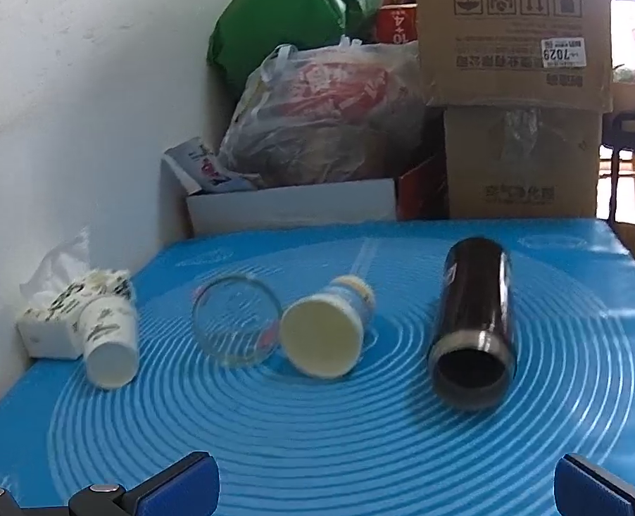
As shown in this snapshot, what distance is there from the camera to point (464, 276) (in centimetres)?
42.6

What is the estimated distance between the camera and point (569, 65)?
0.60 metres

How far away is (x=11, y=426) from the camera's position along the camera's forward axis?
0.43m

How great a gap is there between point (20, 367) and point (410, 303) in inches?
17.89

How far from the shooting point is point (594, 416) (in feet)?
1.05

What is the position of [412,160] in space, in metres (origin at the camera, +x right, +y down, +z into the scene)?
(0.160, -0.171, 0.890)

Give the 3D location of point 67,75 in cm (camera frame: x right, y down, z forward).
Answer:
(-34.5, -25.5, 63.0)

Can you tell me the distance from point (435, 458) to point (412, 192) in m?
0.54

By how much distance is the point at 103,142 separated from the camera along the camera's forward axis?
2.335ft

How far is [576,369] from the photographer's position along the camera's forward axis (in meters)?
0.38

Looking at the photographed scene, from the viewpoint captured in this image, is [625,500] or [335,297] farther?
[335,297]

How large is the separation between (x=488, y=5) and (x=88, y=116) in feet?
1.83

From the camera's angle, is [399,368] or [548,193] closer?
[399,368]

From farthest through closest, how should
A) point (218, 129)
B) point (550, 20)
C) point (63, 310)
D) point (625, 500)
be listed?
1. point (218, 129)
2. point (550, 20)
3. point (63, 310)
4. point (625, 500)

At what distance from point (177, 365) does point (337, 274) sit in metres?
0.23

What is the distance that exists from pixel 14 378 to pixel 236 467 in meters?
0.35

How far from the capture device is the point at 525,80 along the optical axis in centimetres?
63.3

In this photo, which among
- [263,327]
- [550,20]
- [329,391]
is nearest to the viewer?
[329,391]

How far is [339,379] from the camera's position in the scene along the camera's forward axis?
1.391 ft

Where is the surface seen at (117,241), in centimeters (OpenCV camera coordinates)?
(-29.8, -3.2, 74.3)

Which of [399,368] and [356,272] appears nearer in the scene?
[399,368]

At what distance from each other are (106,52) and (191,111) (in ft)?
0.86

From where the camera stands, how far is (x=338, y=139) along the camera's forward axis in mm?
825
